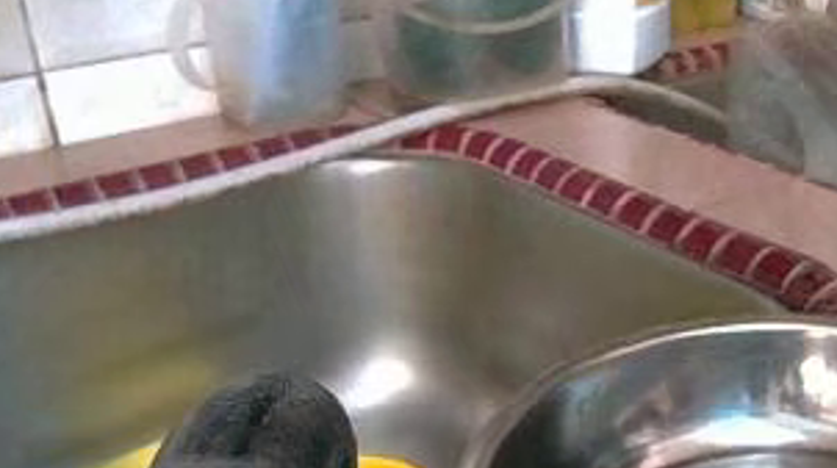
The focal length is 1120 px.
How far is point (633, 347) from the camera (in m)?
0.30
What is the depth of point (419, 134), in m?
0.57
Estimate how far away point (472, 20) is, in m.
0.55
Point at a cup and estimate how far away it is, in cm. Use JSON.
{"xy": [275, 62], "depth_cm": 55.5}
